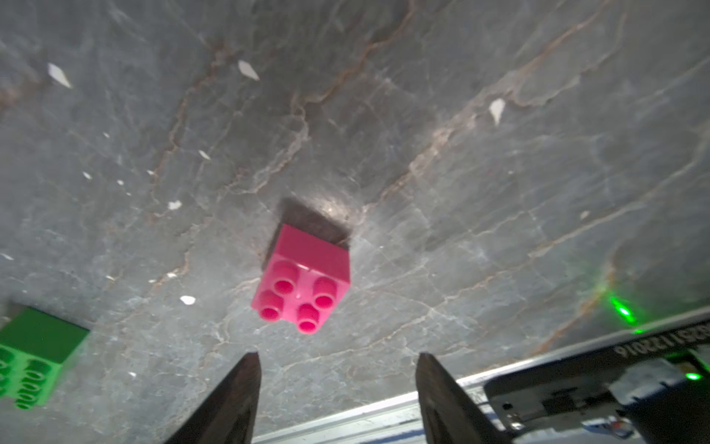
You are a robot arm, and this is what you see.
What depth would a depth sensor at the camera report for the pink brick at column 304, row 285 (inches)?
3.8 inches

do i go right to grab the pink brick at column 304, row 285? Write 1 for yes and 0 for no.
0

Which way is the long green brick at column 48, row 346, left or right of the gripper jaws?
Left

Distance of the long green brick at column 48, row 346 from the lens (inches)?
5.2 inches

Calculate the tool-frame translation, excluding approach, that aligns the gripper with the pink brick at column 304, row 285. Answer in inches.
Left: 0.6 inches / up: 0.9 inches

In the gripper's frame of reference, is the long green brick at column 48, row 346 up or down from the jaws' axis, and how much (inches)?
Down: 1.0 inches

